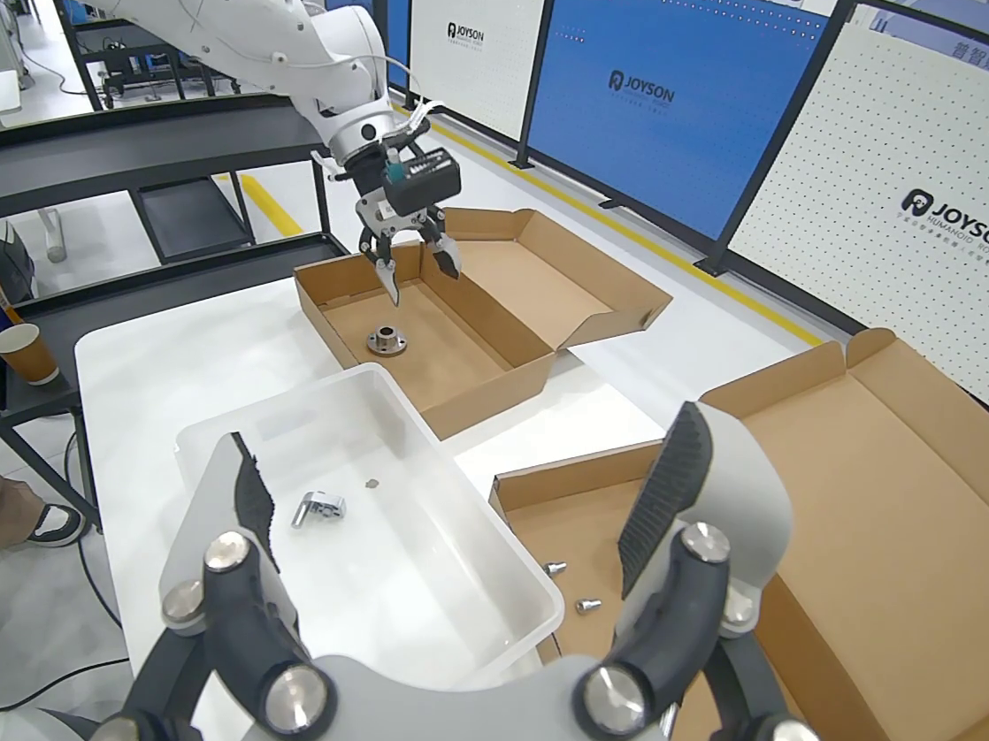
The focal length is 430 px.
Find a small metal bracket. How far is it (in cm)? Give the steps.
Position in the image: (319, 508)
Edges: (296, 511), (343, 500)
Span in the image = √((343 - 296)² + (511 - 500)²) = 48 px
Physical span ≈ 4.5 cm
Distance from the camera = focal length · physical span / span in the image = 430 · 4.5 / 48 = 40.3 cm
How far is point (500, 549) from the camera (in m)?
0.351
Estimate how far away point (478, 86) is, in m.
2.642
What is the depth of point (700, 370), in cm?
154.9
